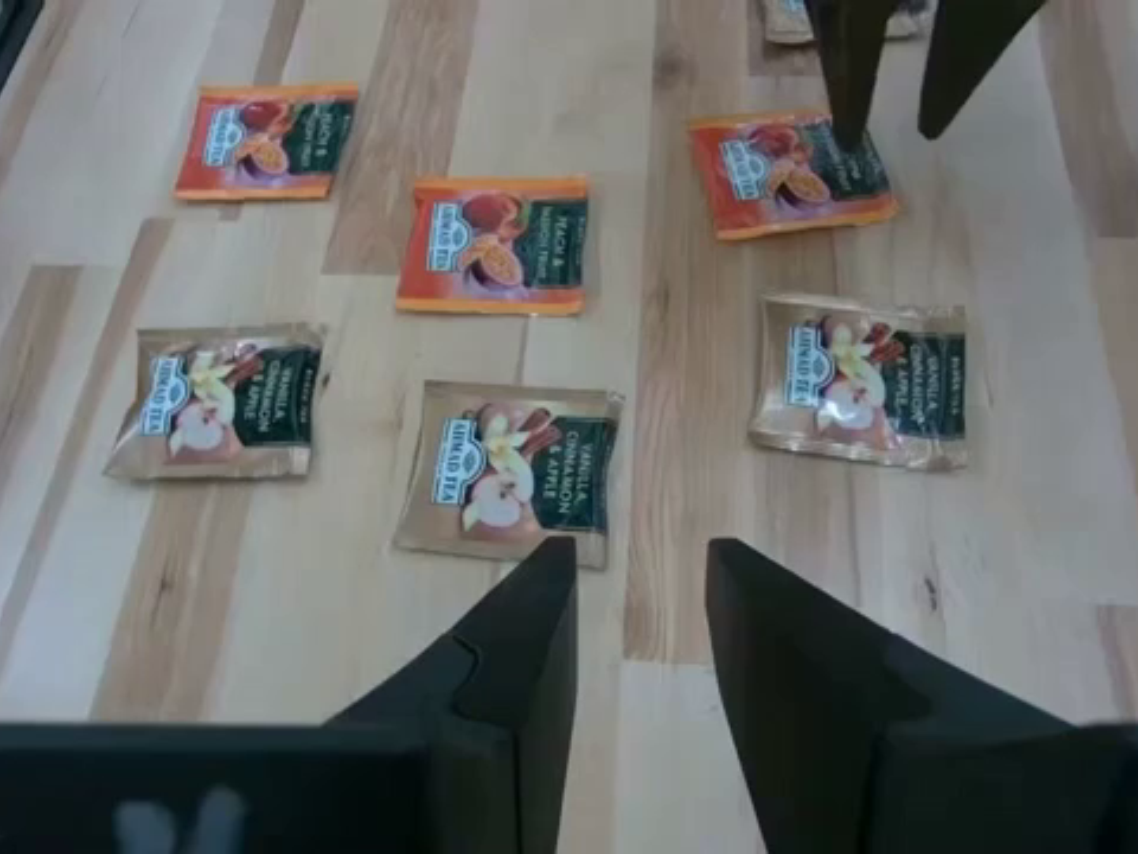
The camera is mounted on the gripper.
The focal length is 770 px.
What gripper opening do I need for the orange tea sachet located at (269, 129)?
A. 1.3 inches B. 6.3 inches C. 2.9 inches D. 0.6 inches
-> C
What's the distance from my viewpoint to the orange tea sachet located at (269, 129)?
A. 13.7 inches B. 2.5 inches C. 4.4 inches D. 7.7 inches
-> A
